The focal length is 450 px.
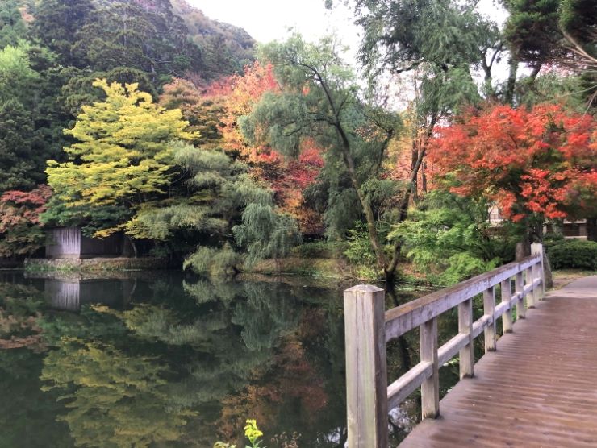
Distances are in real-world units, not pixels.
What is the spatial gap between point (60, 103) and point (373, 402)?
96.1 feet

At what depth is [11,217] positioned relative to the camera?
22.9 m

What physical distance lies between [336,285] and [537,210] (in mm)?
8767

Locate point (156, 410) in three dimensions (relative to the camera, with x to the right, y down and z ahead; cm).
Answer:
(-170, 224, 539)

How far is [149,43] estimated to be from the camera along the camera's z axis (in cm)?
3528

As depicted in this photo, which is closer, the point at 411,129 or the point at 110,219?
the point at 411,129

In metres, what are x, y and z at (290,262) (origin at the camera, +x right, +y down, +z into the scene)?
(-0.34, 1.70, 19.94)

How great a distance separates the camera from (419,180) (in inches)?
719

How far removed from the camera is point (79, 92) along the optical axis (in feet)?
84.8

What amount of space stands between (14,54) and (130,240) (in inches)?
580

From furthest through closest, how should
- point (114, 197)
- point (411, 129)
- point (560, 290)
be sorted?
1. point (114, 197)
2. point (411, 129)
3. point (560, 290)

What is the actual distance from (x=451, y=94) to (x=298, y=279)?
933cm

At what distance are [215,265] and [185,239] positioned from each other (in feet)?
16.7

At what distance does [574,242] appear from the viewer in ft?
46.3

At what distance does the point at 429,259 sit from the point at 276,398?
23.5 feet

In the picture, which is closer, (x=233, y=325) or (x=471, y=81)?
(x=233, y=325)

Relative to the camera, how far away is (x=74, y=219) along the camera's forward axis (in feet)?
77.6

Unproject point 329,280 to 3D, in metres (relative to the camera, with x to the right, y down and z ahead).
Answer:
(1.23, 2.23, 17.88)

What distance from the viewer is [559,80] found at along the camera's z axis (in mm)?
11836

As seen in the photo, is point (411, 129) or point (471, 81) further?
point (411, 129)

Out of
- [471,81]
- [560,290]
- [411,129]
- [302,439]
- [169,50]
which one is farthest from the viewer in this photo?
[169,50]

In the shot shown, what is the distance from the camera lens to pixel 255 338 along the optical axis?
8.88 m

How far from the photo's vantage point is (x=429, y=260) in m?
12.1
